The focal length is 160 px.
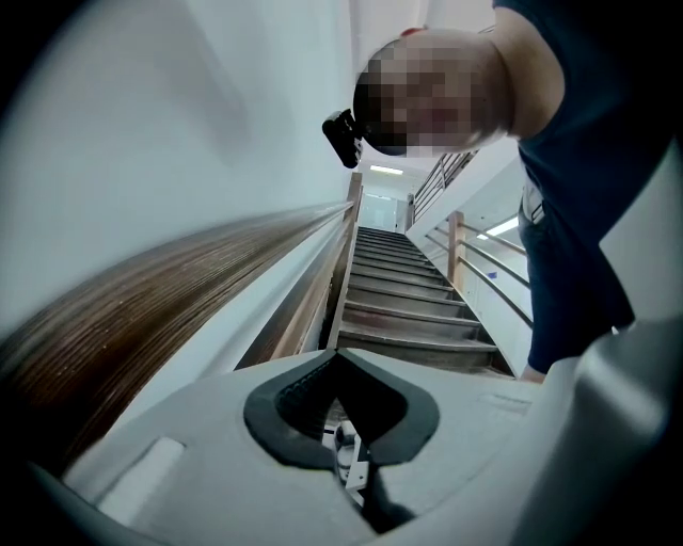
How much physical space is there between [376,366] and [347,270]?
1.428 metres

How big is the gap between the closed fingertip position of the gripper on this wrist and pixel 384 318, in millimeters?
1120

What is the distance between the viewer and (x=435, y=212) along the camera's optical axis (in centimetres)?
215.8

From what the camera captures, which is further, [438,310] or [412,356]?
[438,310]

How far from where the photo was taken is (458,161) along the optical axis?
5.952 feet

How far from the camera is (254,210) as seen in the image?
0.268 metres

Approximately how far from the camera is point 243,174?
0.215 metres

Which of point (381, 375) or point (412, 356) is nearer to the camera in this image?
point (381, 375)

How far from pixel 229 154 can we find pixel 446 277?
83.89 inches

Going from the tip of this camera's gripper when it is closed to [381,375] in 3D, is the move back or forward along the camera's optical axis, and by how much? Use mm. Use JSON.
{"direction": "back", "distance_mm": 39}

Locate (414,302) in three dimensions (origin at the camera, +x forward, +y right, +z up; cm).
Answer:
(131.9, 63.7, -26.3)

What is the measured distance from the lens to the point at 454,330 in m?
1.079

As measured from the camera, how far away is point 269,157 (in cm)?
26.7

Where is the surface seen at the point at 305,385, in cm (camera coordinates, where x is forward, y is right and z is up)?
(7.4, -1.9, -6.0)

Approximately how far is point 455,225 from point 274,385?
227.8cm

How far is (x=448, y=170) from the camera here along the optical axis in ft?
6.691

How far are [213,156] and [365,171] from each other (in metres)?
4.627

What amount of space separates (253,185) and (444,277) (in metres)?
2.075

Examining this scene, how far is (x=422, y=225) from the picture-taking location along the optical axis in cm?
262.4

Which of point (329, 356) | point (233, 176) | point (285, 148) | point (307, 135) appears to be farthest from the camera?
point (307, 135)

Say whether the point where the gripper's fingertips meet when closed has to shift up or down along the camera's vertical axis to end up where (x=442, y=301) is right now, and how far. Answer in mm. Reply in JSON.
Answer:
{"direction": "down", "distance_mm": 210}

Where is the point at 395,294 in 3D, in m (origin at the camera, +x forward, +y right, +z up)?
(1.343, 0.466, -0.196)

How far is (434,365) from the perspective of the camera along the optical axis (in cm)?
90.4

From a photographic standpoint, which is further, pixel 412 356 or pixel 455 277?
pixel 455 277

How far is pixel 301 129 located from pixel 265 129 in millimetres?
191

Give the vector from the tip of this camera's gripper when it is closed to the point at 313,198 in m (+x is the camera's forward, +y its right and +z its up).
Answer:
(0.494, -0.120, 0.347)

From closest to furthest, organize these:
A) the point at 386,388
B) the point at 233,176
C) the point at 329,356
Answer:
1. the point at 386,388
2. the point at 329,356
3. the point at 233,176
